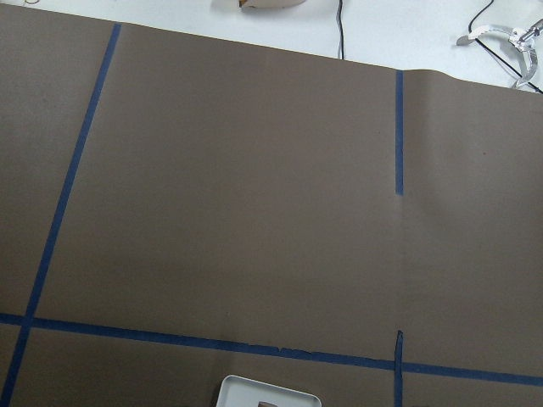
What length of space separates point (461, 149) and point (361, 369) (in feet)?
1.01

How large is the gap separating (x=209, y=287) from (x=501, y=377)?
0.33 metres

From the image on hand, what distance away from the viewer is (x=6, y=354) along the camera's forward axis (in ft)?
1.32

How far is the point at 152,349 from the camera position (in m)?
0.41

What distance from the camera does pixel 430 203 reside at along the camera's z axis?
1.604 ft

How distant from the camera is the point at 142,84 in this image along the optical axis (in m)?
0.51

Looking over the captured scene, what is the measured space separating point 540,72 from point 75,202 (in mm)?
717

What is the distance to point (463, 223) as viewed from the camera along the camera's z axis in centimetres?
48.4

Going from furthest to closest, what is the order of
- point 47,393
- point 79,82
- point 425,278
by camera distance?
point 79,82 > point 425,278 > point 47,393

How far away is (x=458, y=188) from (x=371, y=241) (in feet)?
0.45

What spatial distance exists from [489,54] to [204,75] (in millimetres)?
473

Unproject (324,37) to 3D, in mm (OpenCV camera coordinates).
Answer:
(83, -265, 622)

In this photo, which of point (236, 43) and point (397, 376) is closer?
point (397, 376)

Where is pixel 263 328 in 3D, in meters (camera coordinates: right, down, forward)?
(-0.009, 0.133, 0.428)

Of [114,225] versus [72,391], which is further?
[114,225]

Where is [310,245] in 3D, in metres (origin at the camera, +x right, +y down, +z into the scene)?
(0.045, 0.046, 0.462)

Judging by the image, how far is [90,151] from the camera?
1.569 feet

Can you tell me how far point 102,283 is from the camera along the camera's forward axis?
0.43 m

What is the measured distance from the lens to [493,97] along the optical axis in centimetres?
54.7

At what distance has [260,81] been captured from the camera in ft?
1.73

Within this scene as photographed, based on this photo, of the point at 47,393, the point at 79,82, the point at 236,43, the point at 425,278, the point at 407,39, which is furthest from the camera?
the point at 407,39

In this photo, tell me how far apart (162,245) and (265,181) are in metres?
0.14

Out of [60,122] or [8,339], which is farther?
[60,122]
